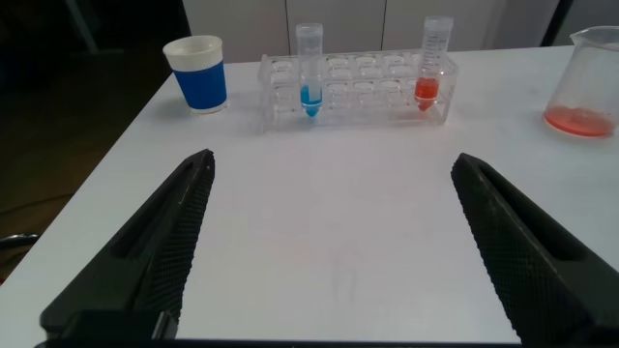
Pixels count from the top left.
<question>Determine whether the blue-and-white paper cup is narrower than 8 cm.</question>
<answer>Yep</answer>
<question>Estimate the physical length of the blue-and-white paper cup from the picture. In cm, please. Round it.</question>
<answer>11</answer>
